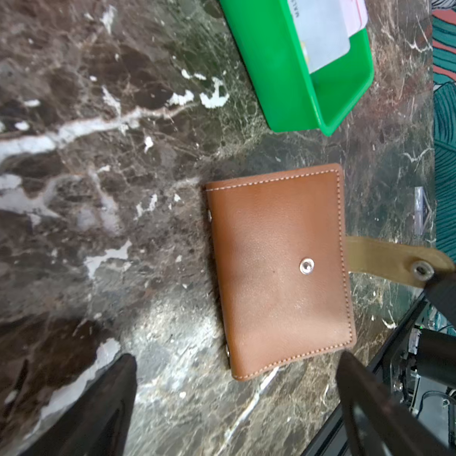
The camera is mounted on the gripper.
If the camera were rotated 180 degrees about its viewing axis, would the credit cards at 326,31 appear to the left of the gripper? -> yes
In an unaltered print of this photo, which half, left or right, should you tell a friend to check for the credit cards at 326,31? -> right
